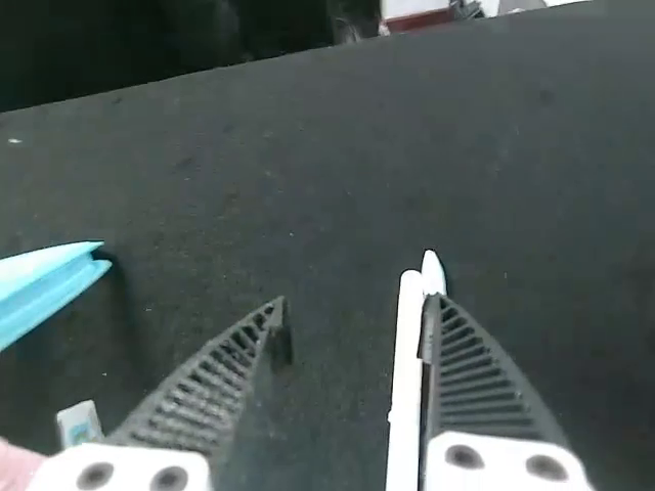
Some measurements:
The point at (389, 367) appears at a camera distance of 8.9 in.
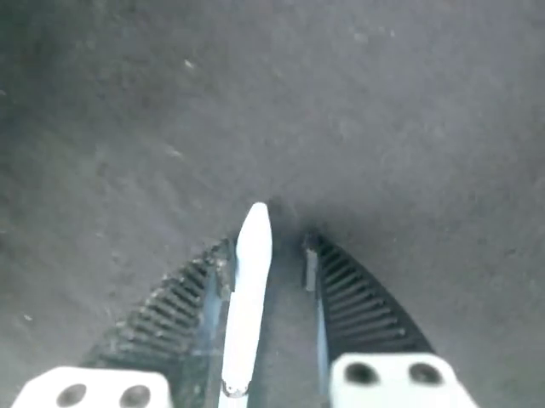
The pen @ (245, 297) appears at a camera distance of 5.1 in.
